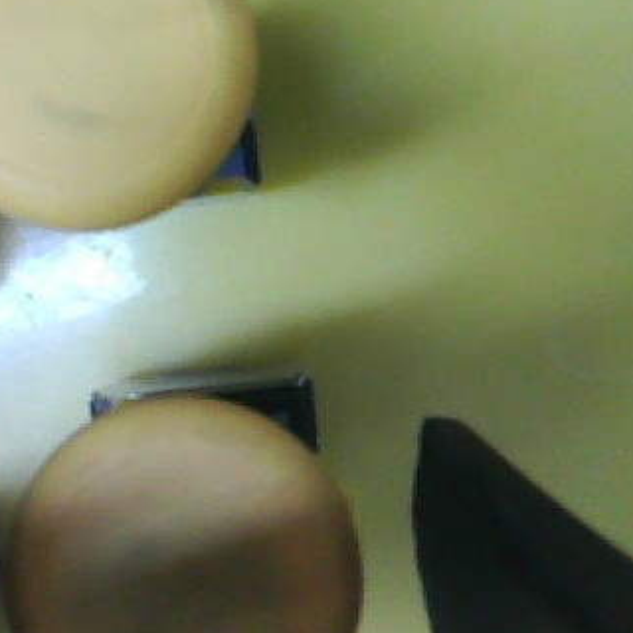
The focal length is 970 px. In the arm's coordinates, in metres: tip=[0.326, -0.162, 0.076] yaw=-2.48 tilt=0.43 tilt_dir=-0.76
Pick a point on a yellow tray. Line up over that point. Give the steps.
Yellow tray: pixel (544, 224)
Going straight down, the gripper lands at: (222, 503)
Gap right in the picture ≈ 0.055 m
Gap up in the picture ≈ 0.037 m
Picture right, in the arm's axes = (cos(yaw), sin(yaw)) = (cos(-2.48), sin(-2.48)) = (-0.789, -0.614)
Picture up, in the arm's axes = (-sin(yaw), cos(yaw)) = (0.614, -0.789)
Move = gap right × picture right + gap up × picture up = 0.055 × (-0.789, -0.614) + 0.037 × (0.614, -0.789) = (-0.021, -0.063) m
Goal = tip + move = (0.326, -0.162) + (-0.021, -0.063) = (0.305, -0.225) m
Length of the move = √((-0.021)² + (-0.063)²) = 0.066 m
Already lined up (within 0.02 m)? 0.066 ≥ 0.02, so no
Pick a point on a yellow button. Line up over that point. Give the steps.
Yellow button: pixel (88, 40)
Going straight down, the gripper lands at: (222, 503)
Gap right in the picture ≈ -0.013 m
Gap up in the picture ≈ 0.053 m
Picture right, in the arm's axes = (cos(yaw), sin(yaw)) = (cos(-2.48), sin(-2.48)) = (-0.789, -0.614)
Picture up, in the arm's axes = (-sin(yaw), cos(yaw)) = (0.614, -0.789)
Move = gap right × picture right + gap up × picture up = -0.013 × (-0.789, -0.614) + 0.053 × (0.614, -0.789) = (0.043, -0.034) m
Goal = tip + move = (0.326, -0.162) + (0.043, -0.034) = (0.369, -0.196) m
Length of the move = √(0.043² + (-0.034)²) = 0.055 m
Already lined up (within 0.02 m)? 0.055 ≥ 0.02, so no
